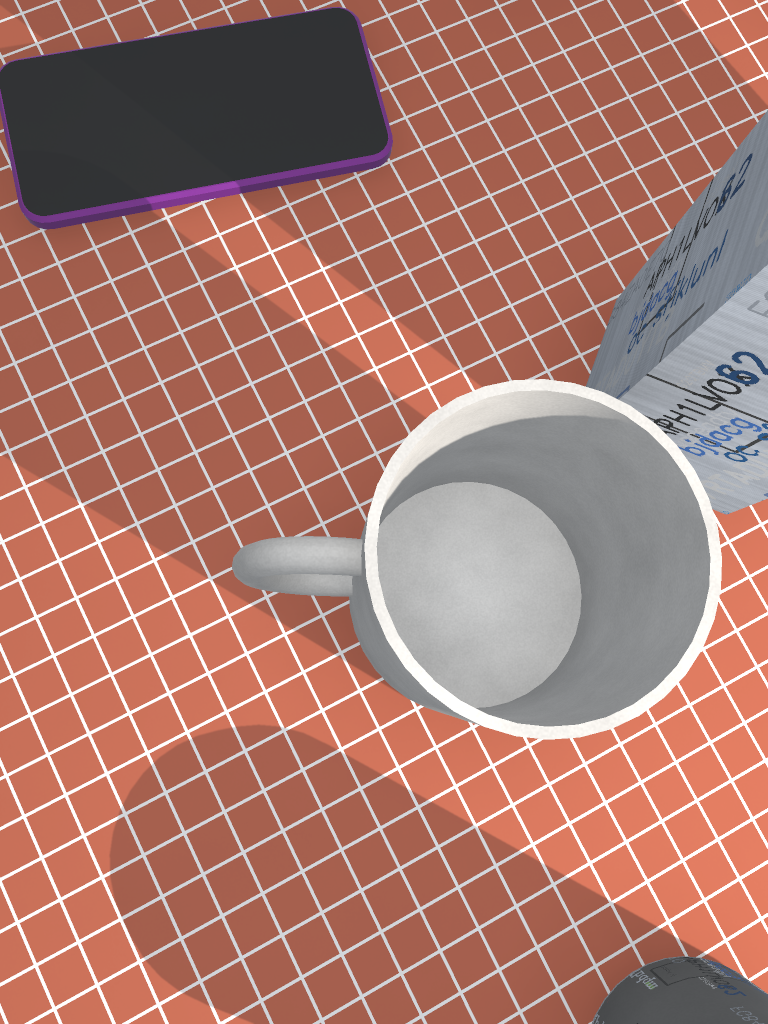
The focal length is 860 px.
| depth of the point at (x=391, y=808) | 30.7 cm. |
| Distance (the mug @ (x=523, y=562), the point at (x=391, y=808)) | 10.1 cm. |
| Euclidean the point at (x=40, y=206)–the phone @ (x=191, y=116) | 6.9 cm. |
| straight-line distance the point at (x=48, y=191) to the point at (x=534, y=711) | 26.2 cm. |
| the phone @ (x=191, y=116) z distance from camera | 34.1 cm. |
| camera depth of the mug @ (x=523, y=562) | 32.3 cm. |
